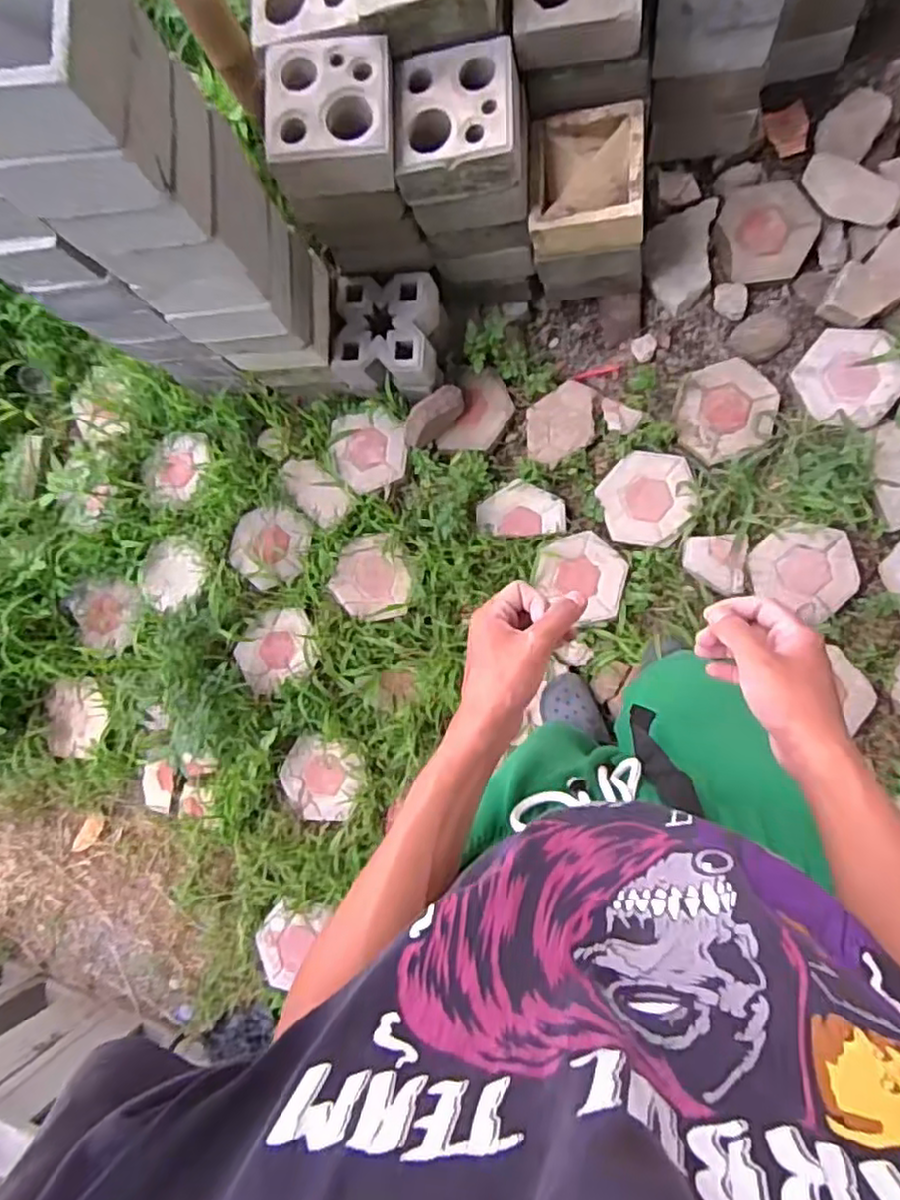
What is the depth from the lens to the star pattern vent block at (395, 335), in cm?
142.6
